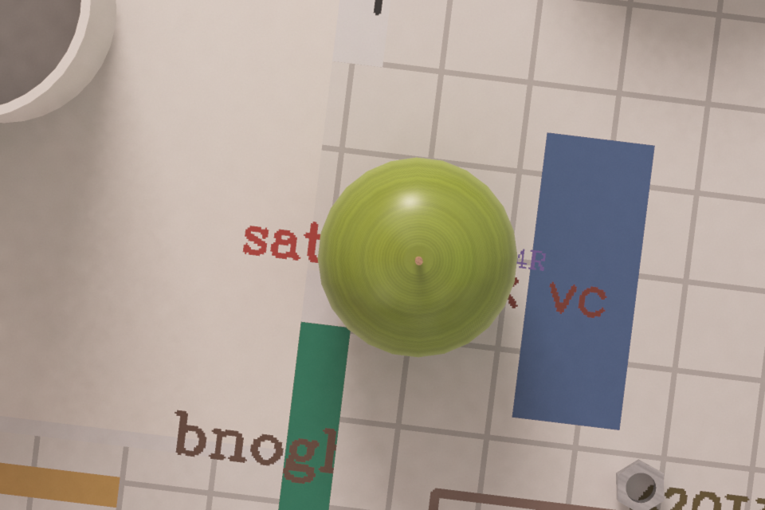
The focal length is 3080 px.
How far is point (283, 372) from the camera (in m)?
1.084
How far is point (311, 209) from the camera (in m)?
1.082
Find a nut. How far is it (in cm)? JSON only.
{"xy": [629, 472], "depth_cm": 107.6}
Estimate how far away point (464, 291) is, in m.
1.024
